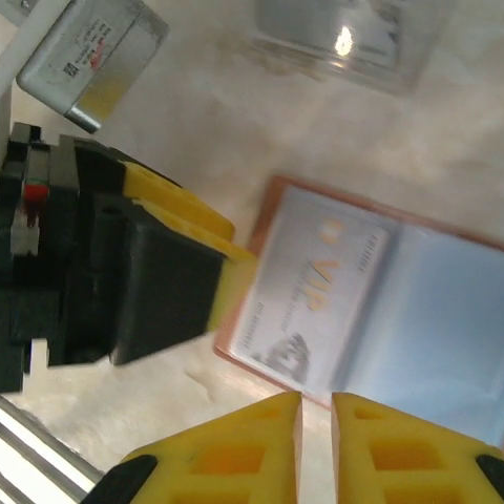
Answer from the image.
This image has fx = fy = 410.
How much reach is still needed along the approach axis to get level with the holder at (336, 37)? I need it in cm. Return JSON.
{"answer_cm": 17}
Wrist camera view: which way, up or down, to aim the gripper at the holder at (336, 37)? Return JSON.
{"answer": "up"}
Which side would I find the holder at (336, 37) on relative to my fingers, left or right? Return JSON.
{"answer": "right"}
